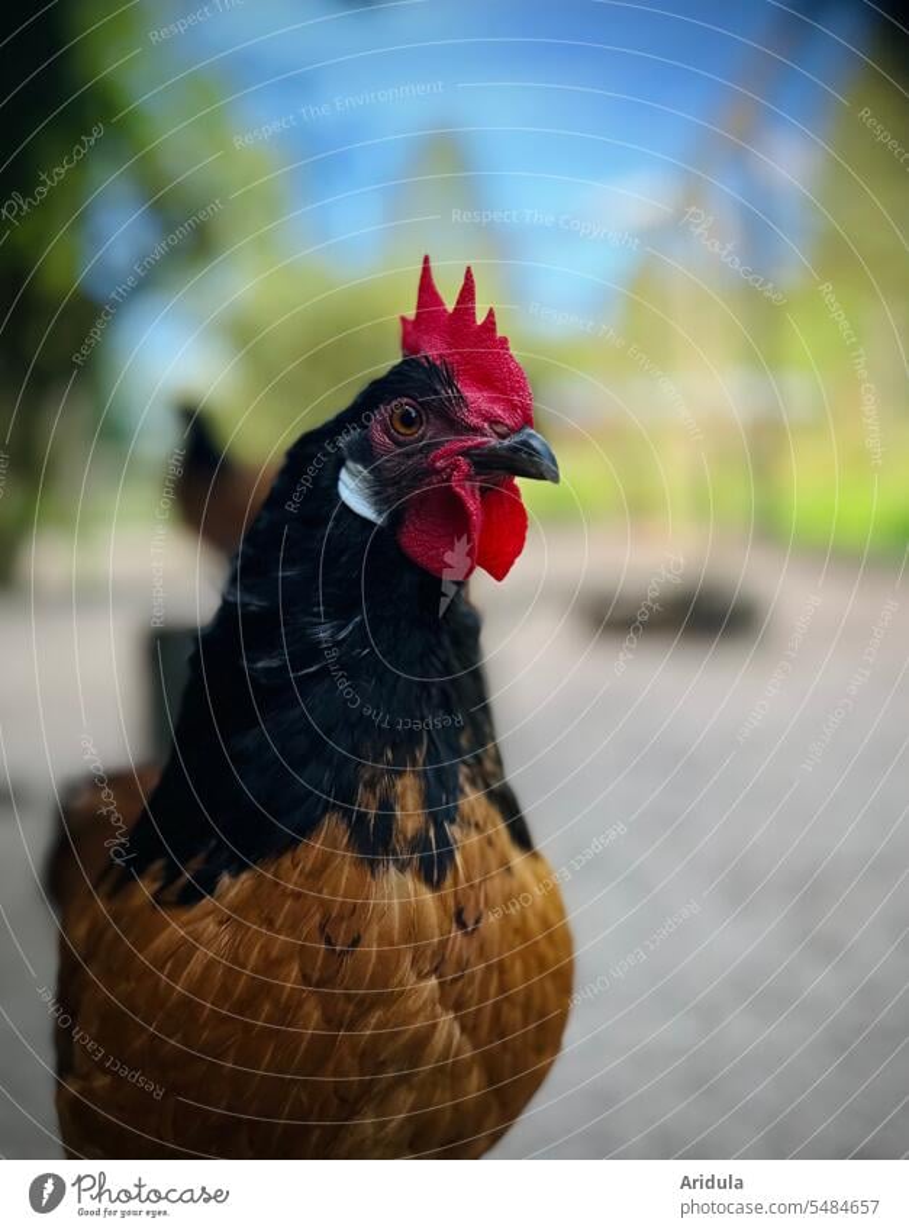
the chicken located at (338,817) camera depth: 47cm
